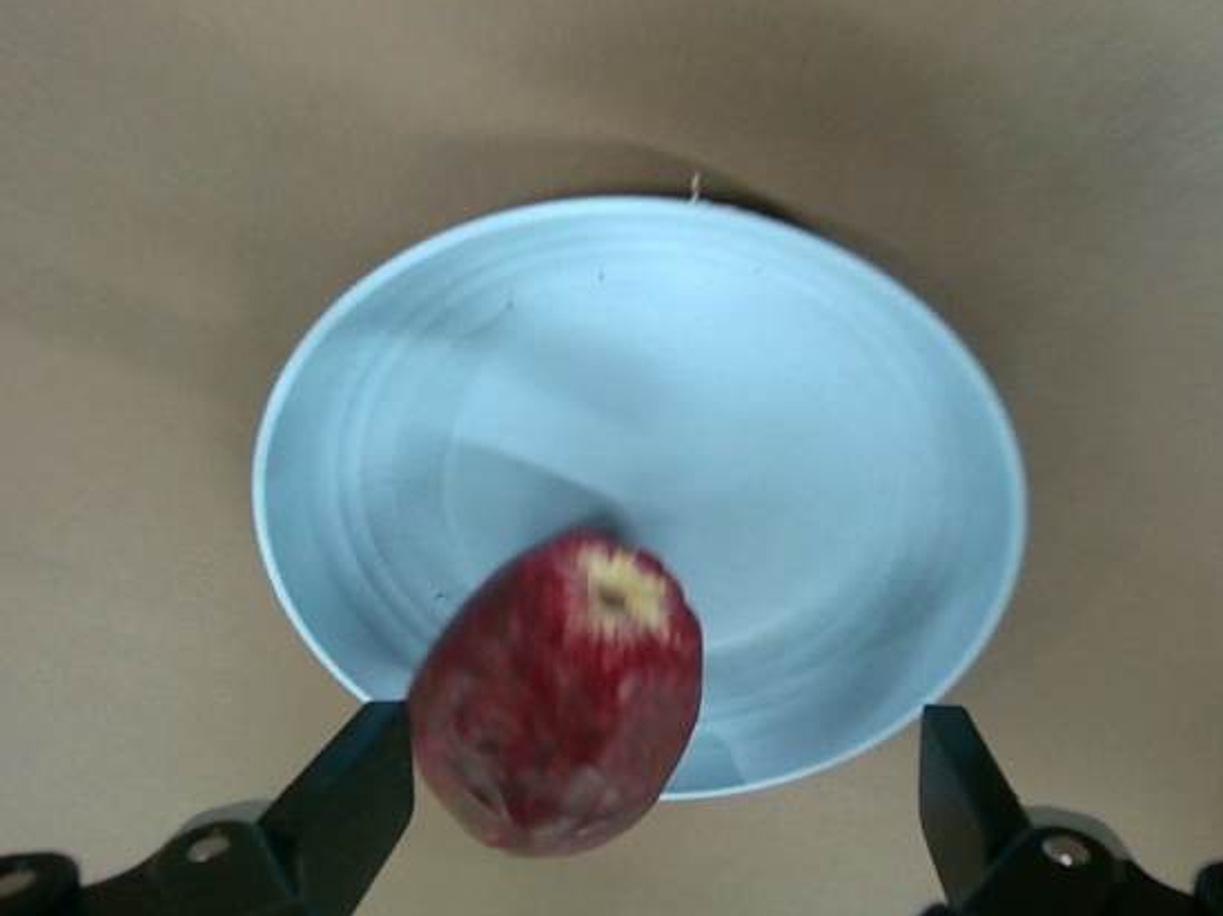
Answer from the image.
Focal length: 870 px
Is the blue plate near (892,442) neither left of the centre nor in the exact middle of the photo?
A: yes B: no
A
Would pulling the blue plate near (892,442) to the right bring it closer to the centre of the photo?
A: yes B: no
B
